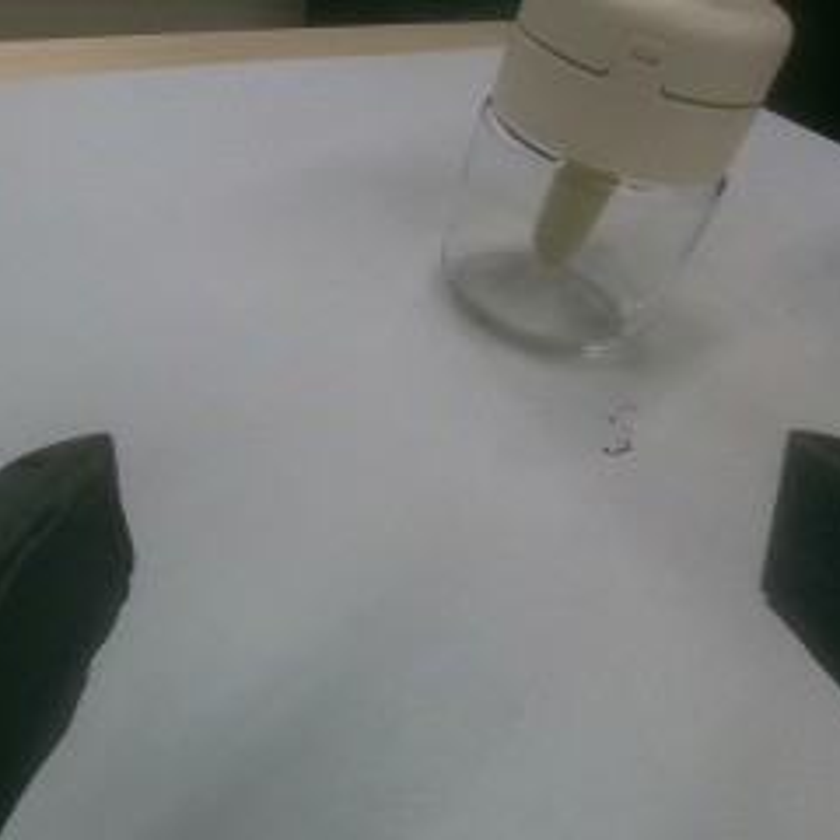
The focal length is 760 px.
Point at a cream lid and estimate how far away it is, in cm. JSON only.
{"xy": [635, 78], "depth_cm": 20.6}
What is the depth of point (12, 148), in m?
0.300
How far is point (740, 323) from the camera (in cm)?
32.2
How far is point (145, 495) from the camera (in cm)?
19.4
